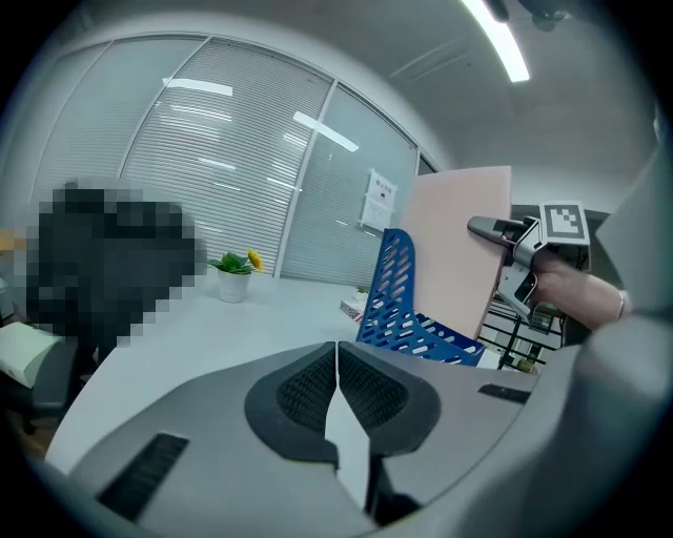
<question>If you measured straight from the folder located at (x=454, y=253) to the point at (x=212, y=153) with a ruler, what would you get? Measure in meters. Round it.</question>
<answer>1.12 m</answer>
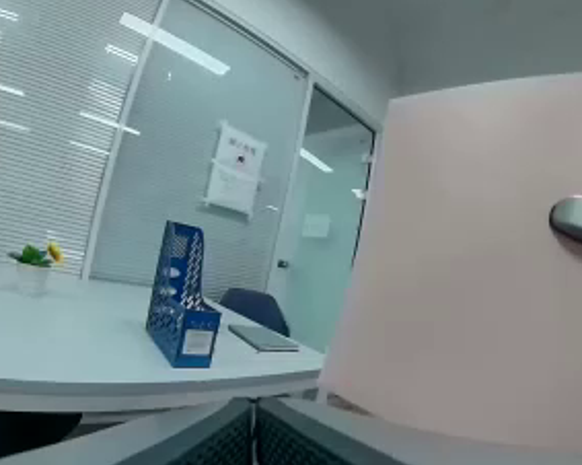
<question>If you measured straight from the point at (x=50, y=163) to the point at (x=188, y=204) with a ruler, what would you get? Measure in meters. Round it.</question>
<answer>0.69 m</answer>
